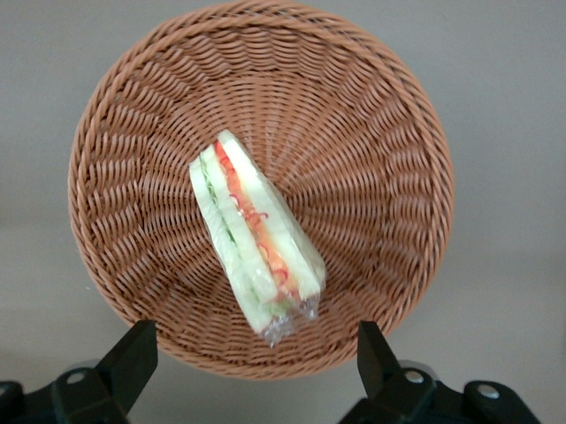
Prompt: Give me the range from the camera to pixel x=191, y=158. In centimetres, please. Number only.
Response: 28.4

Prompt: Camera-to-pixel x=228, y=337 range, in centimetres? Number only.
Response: 30.7

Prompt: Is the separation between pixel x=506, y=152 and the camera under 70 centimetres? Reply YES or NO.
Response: YES

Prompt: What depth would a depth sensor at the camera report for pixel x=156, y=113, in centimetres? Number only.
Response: 28.0

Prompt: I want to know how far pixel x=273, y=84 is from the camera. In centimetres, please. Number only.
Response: 27.8

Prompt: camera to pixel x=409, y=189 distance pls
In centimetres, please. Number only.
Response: 27.7

